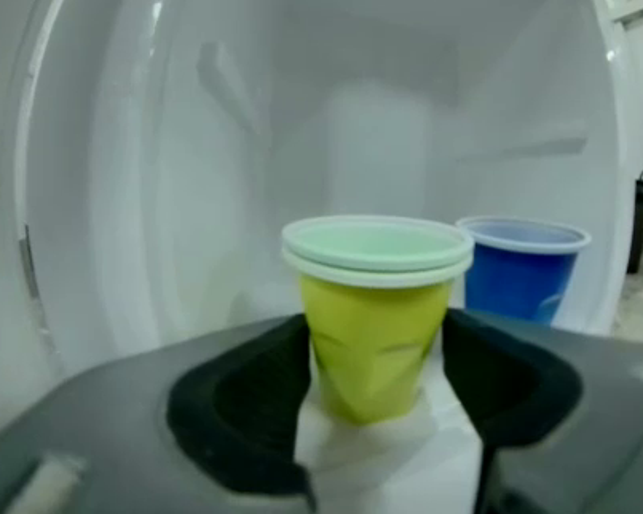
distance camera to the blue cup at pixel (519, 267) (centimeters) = 9
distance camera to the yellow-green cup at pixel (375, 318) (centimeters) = 7
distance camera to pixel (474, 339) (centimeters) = 7
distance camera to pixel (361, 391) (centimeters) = 9
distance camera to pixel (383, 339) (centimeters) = 7
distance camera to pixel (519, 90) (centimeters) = 13
